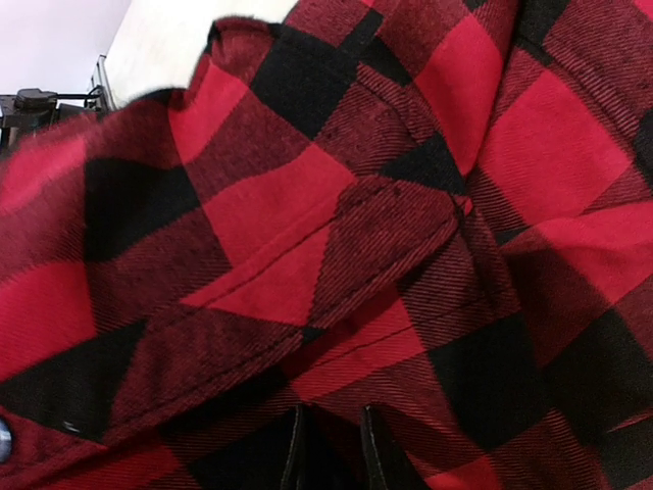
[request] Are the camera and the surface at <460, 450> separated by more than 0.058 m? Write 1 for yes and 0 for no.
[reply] 1
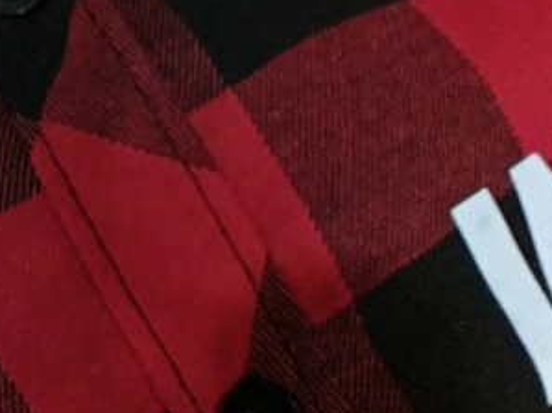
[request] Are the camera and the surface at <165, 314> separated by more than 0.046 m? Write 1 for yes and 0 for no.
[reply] 1
